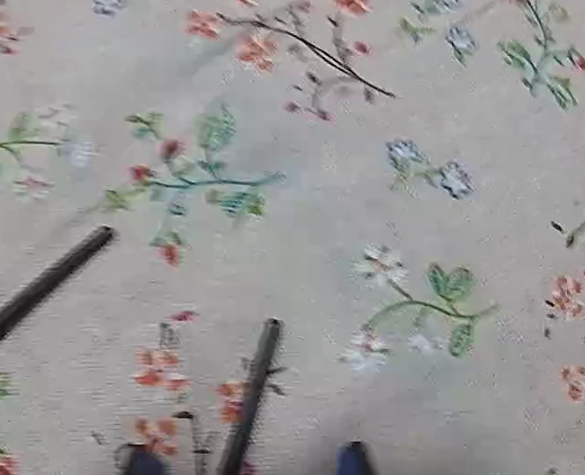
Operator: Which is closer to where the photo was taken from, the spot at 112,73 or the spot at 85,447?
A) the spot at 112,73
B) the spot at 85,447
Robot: B) the spot at 85,447
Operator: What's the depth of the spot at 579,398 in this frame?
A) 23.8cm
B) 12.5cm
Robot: B) 12.5cm
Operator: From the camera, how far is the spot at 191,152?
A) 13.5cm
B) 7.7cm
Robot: A) 13.5cm
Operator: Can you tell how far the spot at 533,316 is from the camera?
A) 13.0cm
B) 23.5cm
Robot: A) 13.0cm
